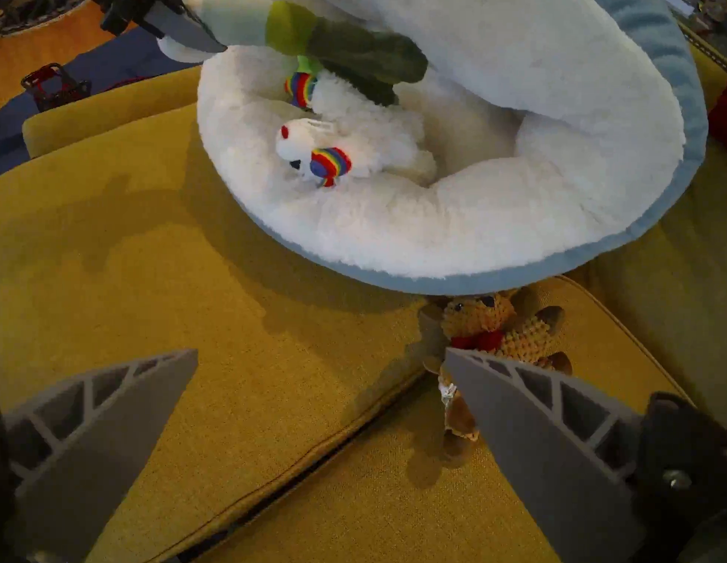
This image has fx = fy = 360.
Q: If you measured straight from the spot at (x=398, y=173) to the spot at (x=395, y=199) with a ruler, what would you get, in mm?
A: I get 42 millimeters.
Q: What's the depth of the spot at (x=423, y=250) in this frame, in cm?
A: About 27.5 centimeters.
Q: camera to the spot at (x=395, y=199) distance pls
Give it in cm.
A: It's roughly 29.1 centimeters from the lens.
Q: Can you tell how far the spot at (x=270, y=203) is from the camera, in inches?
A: 12.5 inches.
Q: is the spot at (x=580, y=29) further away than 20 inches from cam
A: No
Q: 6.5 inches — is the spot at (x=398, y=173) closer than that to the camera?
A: No
